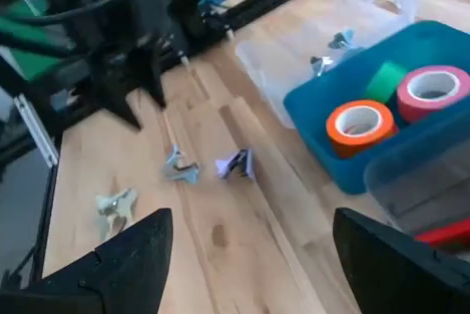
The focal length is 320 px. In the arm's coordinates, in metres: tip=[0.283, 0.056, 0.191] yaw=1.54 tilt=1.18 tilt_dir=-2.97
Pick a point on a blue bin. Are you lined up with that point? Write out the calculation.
Blue bin: pixel (429, 44)
Where the gripper would land if lowered straight down: below the picture
Error right in the picture: about 0.162 m
Error up in the picture: about 0.285 m
Picture right, in the arm's axes = (cos(yaw), sin(yaw)) = (cos(1.54), sin(1.54)) = (0.031, 1.000)
Picture up, in the arm's axes = (-sin(yaw), cos(yaw)) = (-1.000, 0.031)
Move = error right * picture right + error up * picture up = 0.162 * (0.031, 1.000) + 0.285 * (-1.000, 0.031) = (-0.280, 0.171) m
Target = tip + move = (0.283, 0.056) + (-0.280, 0.171) = (0.003, 0.227) m
Length of the move = sqrt((-0.280)^2 + 0.171^2) = 0.328 m
Lined up (within 0.02 m)? 0.328 >= 0.02, so no
